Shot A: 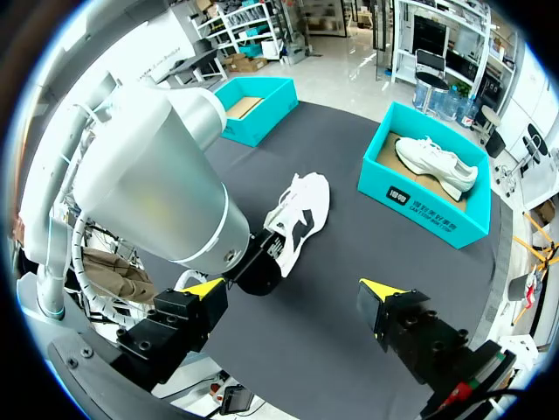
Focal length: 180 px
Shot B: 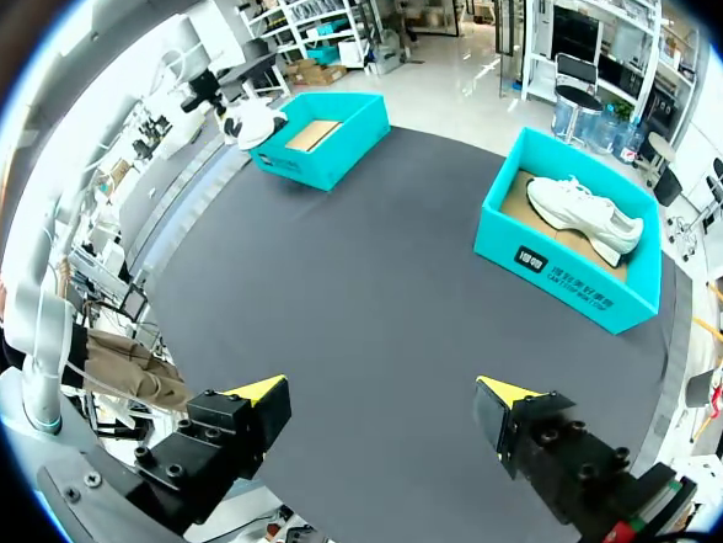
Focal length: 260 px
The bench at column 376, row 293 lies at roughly 20in from the camera.
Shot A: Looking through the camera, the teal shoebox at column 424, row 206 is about 14in away.
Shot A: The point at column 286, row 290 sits 17in from the camera.
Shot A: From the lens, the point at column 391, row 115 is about 19in away.
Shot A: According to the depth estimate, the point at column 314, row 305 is 16in from the camera.
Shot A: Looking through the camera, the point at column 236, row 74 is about 110in away.
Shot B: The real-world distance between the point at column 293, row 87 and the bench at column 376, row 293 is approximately 162in.
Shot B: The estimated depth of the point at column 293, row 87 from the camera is 126in.
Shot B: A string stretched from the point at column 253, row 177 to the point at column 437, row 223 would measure 26in.
